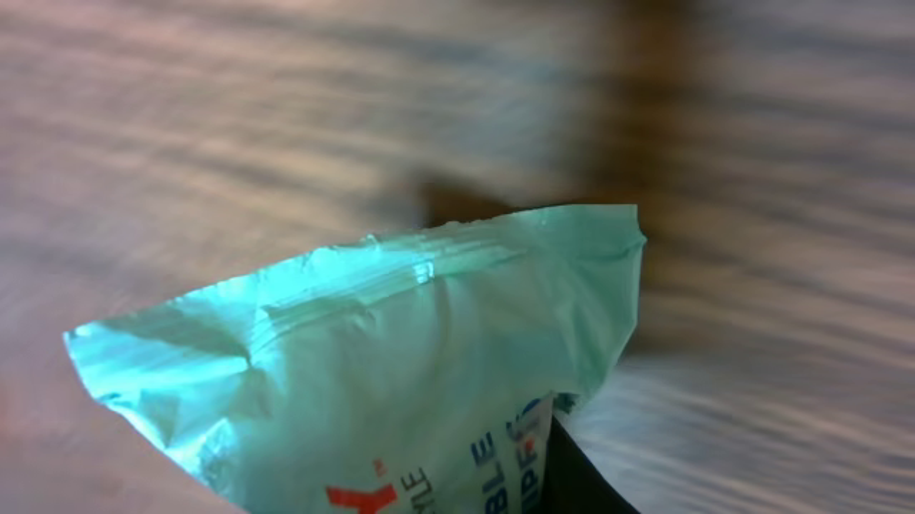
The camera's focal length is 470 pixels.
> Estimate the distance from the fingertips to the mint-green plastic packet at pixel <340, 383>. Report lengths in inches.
1.8 inches away.
